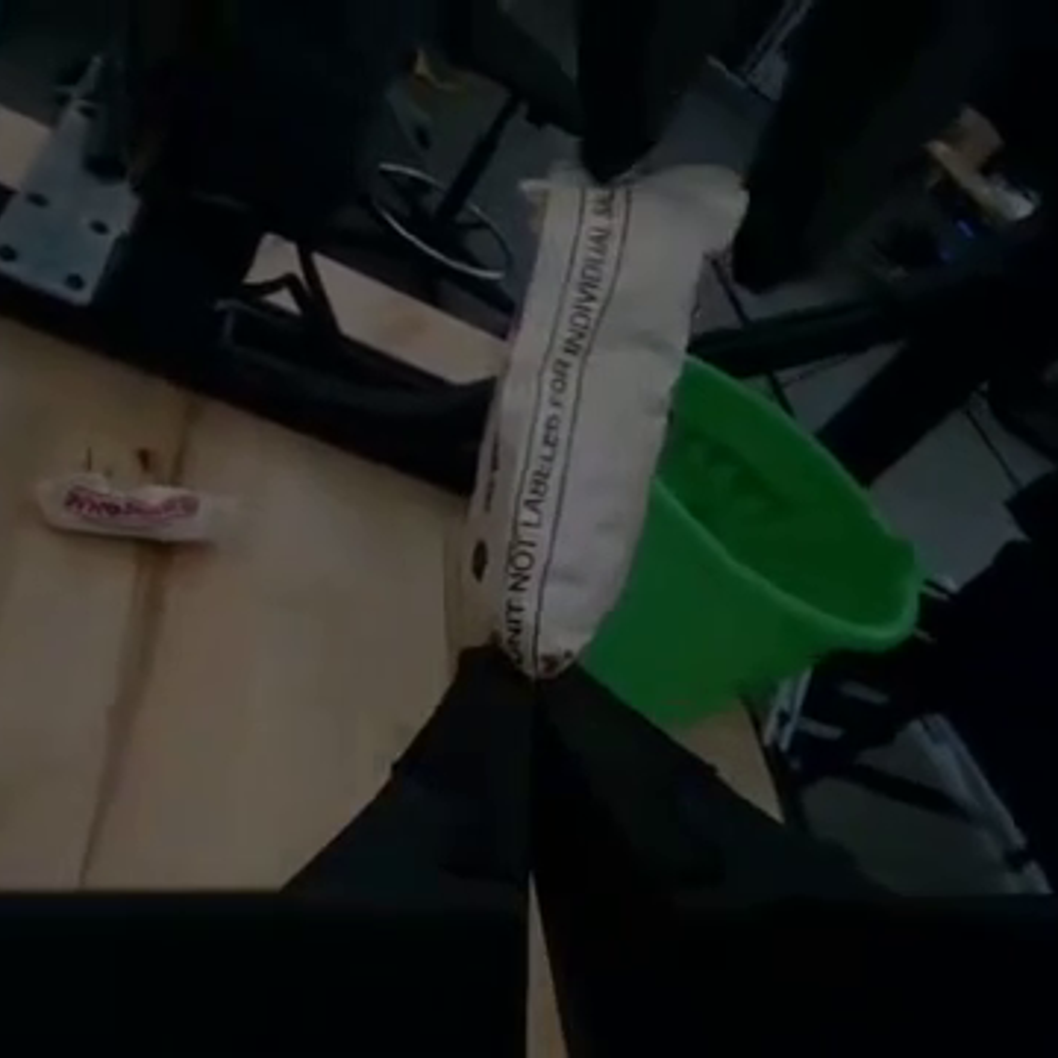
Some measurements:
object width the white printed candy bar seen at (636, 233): 0.02 m
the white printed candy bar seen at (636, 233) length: 0.05 m
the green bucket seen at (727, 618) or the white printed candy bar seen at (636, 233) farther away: the green bucket
